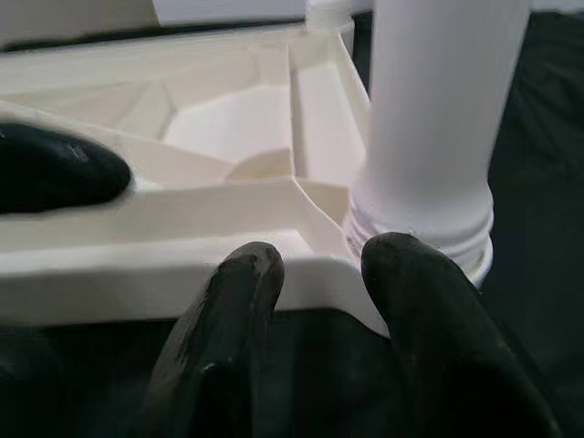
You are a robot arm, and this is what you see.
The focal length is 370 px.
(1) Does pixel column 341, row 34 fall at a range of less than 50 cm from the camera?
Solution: Yep.
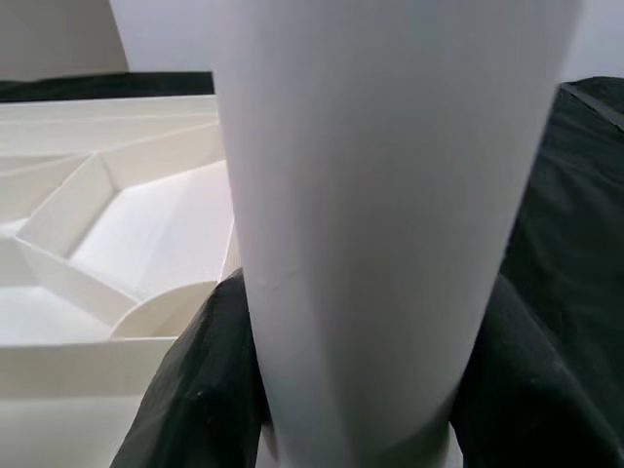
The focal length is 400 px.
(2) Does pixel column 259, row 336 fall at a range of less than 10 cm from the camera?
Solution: Yep.
